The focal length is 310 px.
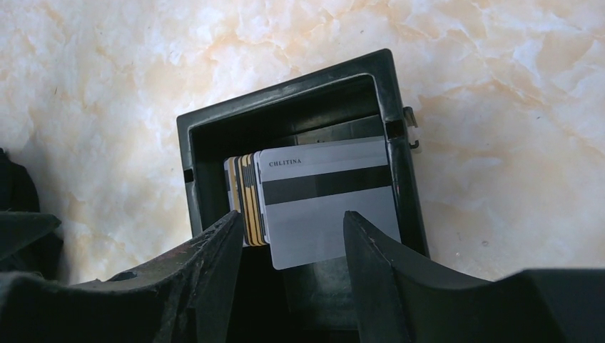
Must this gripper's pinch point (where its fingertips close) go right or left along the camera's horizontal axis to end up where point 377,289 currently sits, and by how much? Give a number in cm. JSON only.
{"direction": "right", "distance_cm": 2.6}

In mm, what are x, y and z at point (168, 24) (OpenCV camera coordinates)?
(-123, -135, 278)

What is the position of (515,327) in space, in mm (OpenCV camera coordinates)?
(27, 20, 39)

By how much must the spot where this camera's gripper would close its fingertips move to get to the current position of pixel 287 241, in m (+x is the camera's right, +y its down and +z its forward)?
(-0.005, 0.018, 0.024)

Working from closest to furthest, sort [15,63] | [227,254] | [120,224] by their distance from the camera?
[227,254] → [120,224] → [15,63]

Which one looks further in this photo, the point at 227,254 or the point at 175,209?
the point at 175,209

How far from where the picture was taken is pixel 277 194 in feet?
0.564

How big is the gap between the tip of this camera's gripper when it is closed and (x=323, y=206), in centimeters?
3.1

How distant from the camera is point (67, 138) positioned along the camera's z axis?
0.335 metres

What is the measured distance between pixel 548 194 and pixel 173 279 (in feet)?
0.645

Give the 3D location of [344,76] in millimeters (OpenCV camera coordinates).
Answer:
(19, -44, 139)

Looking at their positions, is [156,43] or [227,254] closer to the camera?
[227,254]

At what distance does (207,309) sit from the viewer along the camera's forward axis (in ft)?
0.302

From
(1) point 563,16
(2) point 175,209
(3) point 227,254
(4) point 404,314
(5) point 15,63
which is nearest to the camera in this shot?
(4) point 404,314

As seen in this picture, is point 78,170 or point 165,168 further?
point 78,170

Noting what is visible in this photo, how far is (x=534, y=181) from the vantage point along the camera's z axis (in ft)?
0.571

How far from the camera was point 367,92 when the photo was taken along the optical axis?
0.505ft

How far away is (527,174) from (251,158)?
15.8 cm

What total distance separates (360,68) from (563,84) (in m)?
0.123

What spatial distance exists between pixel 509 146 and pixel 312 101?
0.120m

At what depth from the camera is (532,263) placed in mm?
175

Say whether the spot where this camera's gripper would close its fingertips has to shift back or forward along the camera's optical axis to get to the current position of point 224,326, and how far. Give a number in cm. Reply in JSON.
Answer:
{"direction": "back", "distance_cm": 3.6}

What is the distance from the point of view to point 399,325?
7.2cm

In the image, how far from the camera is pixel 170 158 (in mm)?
278

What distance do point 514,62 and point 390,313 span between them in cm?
17.3

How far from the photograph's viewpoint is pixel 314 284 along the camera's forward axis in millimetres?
225

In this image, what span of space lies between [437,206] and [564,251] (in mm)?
69
